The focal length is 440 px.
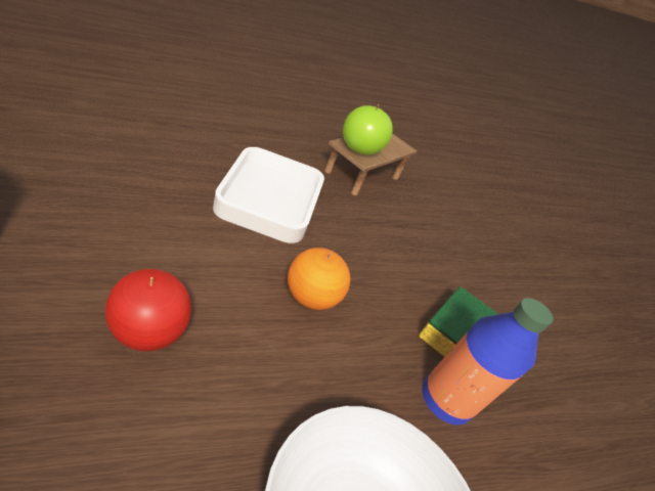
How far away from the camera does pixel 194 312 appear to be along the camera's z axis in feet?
1.64

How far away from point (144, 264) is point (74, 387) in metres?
0.17

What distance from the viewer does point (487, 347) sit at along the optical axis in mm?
438

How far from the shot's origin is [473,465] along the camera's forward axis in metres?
0.48

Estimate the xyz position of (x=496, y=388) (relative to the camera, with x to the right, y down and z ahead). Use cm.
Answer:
(16.5, 14.1, 45.5)

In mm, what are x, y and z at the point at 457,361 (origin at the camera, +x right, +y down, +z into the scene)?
(132, 119, 471)

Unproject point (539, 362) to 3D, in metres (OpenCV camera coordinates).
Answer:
(0.282, 0.157, 0.624)

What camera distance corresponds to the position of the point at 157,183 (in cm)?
63.9

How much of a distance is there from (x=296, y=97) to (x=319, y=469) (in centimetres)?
79.6

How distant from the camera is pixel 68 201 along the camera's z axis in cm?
55.9

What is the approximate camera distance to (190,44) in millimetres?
1034

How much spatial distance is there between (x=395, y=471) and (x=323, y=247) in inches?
12.49

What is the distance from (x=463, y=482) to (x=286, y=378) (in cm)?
19.1

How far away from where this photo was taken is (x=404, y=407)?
0.50 m

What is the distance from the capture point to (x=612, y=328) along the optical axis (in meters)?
0.73

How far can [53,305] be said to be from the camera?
448 millimetres
